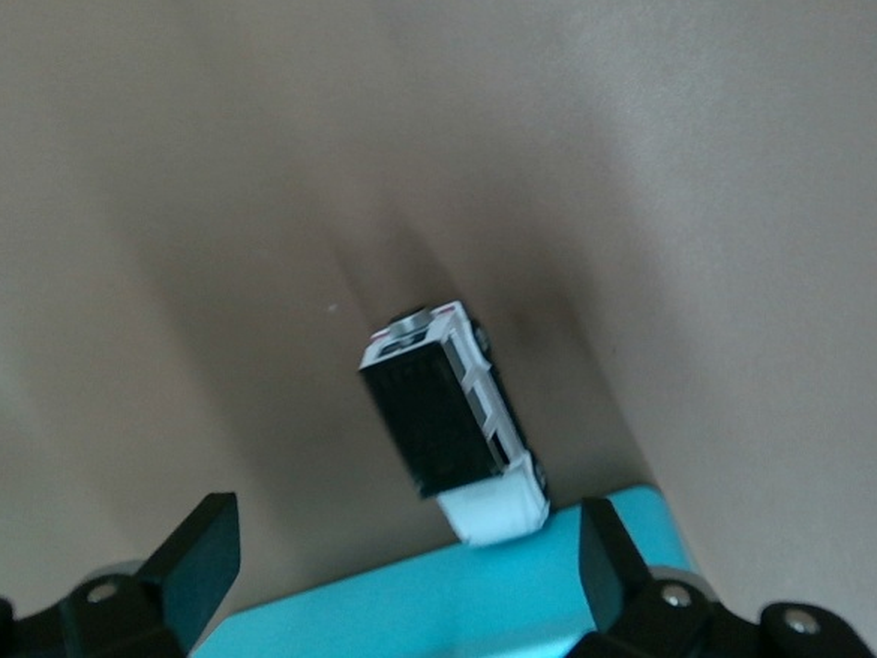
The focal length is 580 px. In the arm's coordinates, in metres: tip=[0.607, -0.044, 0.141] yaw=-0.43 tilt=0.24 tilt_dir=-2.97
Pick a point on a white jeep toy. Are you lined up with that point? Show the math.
White jeep toy: pixel (454, 421)
Where the gripper would land: (467, 387)
Gap right in the picture ≈ -0.005 m
Gap up in the picture ≈ -0.015 m
Picture right, in the arm's axes = (cos(yaw), sin(yaw)) = (cos(-0.43), sin(-0.43)) = (0.909, -0.417)
Picture up, in the arm's axes = (-sin(yaw), cos(yaw)) = (0.417, 0.909)
Move = gap right × picture right + gap up × picture up = -0.005 × (0.909, -0.417) + (-0.015) × (0.417, 0.909) = (-0.011, -0.012) m
Goal = tip + move = (0.607, -0.044) + (-0.011, -0.012) = (0.596, -0.056) m
Distance to move = √((-0.011)² + (-0.012)²) = 0.016 m
Lined up (within 0.02 m)? 0.016 < 0.02, so yes
